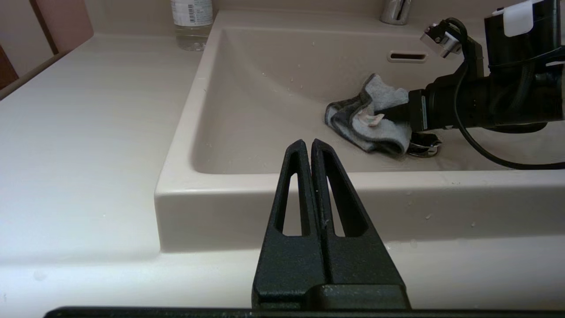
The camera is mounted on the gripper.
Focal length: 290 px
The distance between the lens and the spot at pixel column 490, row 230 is 0.20 m.
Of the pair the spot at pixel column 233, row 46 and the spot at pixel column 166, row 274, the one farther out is the spot at pixel column 233, row 46.
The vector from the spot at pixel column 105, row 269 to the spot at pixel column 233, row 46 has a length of 0.34 m.
